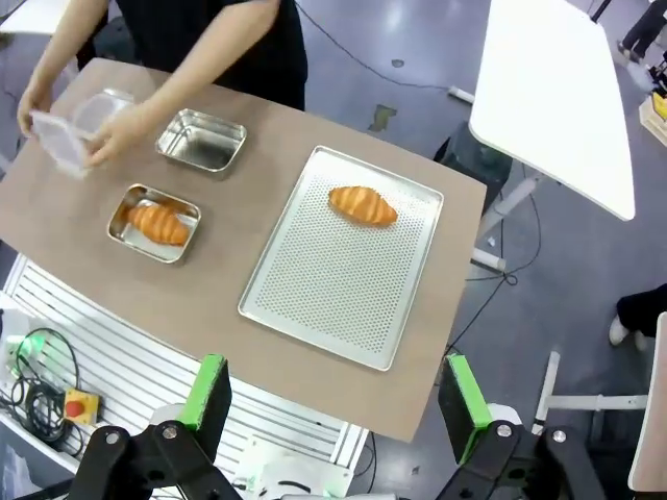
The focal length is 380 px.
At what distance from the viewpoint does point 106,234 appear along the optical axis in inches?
28.29

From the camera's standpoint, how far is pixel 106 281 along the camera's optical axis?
2.257ft

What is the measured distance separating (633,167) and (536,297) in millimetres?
1521

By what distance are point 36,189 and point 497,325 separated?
183.5 centimetres

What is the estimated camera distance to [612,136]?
96.8 centimetres

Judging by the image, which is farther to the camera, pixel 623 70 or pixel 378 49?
pixel 623 70

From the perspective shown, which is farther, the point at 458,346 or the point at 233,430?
the point at 458,346

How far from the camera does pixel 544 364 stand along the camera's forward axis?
160.0cm

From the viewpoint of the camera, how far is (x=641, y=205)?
78.26 inches

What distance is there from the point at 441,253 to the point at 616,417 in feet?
5.503

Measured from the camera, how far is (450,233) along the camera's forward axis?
78.9 cm

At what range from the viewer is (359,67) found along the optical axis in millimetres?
2065

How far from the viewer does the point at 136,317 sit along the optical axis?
0.674 m

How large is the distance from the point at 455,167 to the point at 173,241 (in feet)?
3.753

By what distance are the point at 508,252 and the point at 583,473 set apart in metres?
1.879

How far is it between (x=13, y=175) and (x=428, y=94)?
6.847 ft

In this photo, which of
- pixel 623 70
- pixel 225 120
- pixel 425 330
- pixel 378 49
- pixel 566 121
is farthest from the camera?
pixel 623 70

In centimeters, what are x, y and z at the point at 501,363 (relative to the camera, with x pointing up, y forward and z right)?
(-48.8, 158.6, 77.5)

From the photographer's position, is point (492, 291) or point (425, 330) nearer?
point (425, 330)

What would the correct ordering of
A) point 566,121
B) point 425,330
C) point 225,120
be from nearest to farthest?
point 425,330, point 225,120, point 566,121

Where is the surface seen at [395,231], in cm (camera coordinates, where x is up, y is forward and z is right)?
(5.4, 77.7, 12.7)

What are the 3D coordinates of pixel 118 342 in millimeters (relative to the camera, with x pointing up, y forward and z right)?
(-200, 779, -512)

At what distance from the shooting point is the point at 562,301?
67.18 inches
